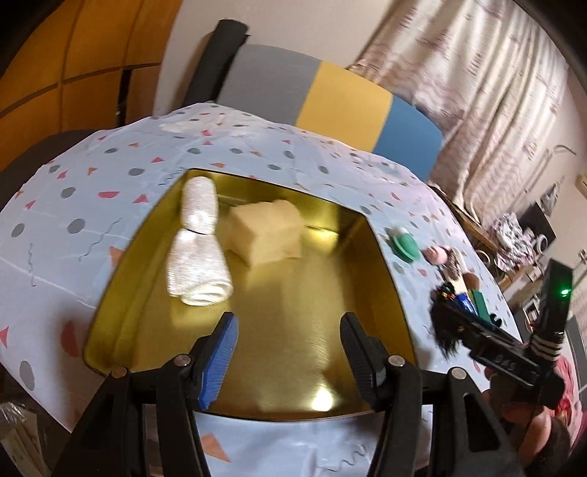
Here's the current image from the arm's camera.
From where the picture was taken, the point at [345, 299] is about 27.2 cm away.
Between the tin at [293, 342] and the point at [455, 331], the distance is 15.0 cm.
The camera sees the tin at [293, 342] at a depth of 21.0 cm.
Seen from the camera, the point at [423, 110] lies further off than the point at [428, 270] by about 44.6 cm.
